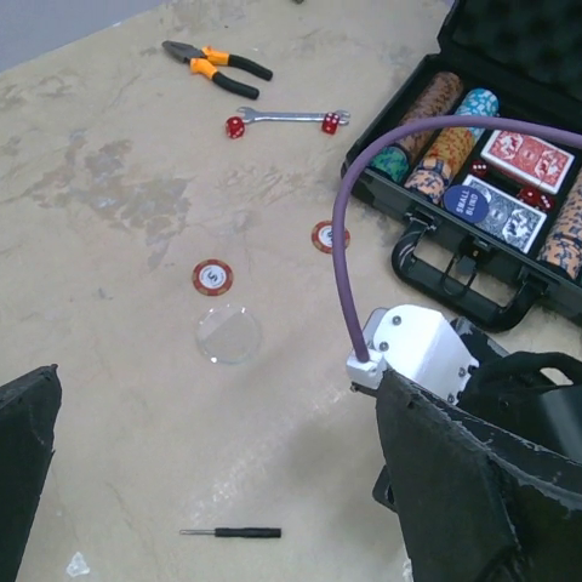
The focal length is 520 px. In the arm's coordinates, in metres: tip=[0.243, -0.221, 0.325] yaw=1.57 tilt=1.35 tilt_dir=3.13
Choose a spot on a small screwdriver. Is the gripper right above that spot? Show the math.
Small screwdriver: at (222, 532)
Where the gripper would land: (221, 513)
Error right in the picture ≈ 0.001 m
Error up in the picture ≈ -0.015 m
Picture right, in the arm's axes = (cos(yaw), sin(yaw)) = (cos(1.57), sin(1.57)) = (0.001, 1.000)
Picture up, in the arm's axes = (-sin(yaw), cos(yaw)) = (-1.000, 0.001)
Move = error right × picture right + error up × picture up = 0.001 × (0.001, 1.000) + (-0.015) × (-1.000, 0.001) = (0.015, 0.001) m
Target = tip + move = (0.243, -0.221) + (0.015, 0.001) = (0.258, -0.220) m
Length of the move = √(0.015² + 0.001²) = 0.015 m
Lined up (within 0.02 m)? 0.015 < 0.02, so yes
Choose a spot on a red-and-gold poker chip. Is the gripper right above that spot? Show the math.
Red-and-gold poker chip: at (211, 273)
Where the gripper would land: (221, 513)
Error right in the picture ≈ -0.014 m
Error up in the picture ≈ 0.219 m
Picture right, in the arm's axes = (cos(yaw), sin(yaw)) = (cos(1.57), sin(1.57)) = (0.001, 1.000)
Picture up, in the arm's axes = (-sin(yaw), cos(yaw)) = (-1.000, 0.001)
Move = error right × picture right + error up × picture up = -0.014 × (0.001, 1.000) + 0.219 × (-1.000, 0.001) = (-0.219, -0.014) m
Target = tip + move = (0.243, -0.221) + (-0.219, -0.014) = (0.024, -0.235) m
Length of the move = √((-0.219)² + (-0.014)²) = 0.219 m
Lined up (within 0.02 m)? 0.219 ≥ 0.02, so no
